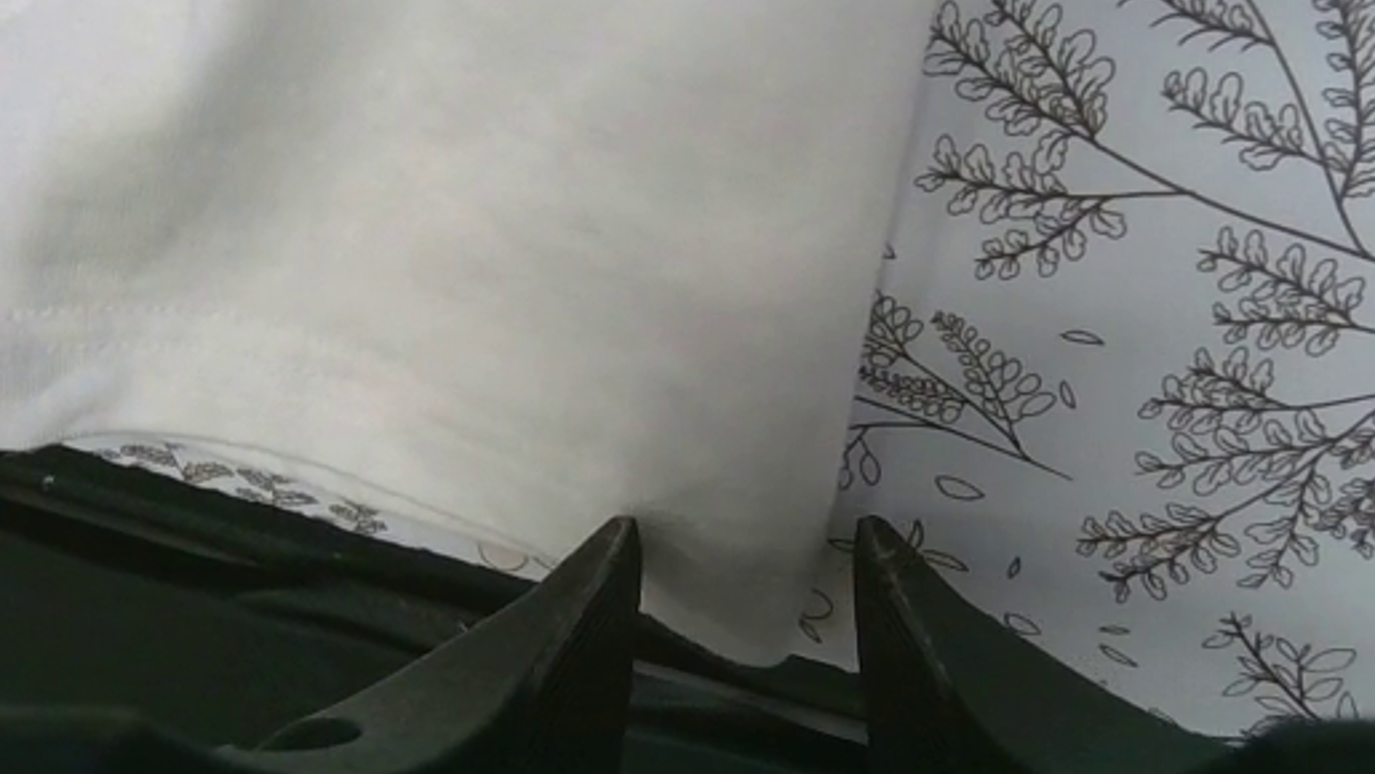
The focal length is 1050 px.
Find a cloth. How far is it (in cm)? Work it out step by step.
Location: (428, 142)
Edge pixels: (0, 27), (885, 215)
Apparent size = √((885 − 0)² + (215 − 27)²) = 905 px
True size ≈ 11.4 cm
Distance from the camera = focal length × true size / apparent size = 1050 × 11.4 / 905 = 13.2 cm
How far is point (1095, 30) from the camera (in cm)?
11.6
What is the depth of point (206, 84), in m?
0.126
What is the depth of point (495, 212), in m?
0.138
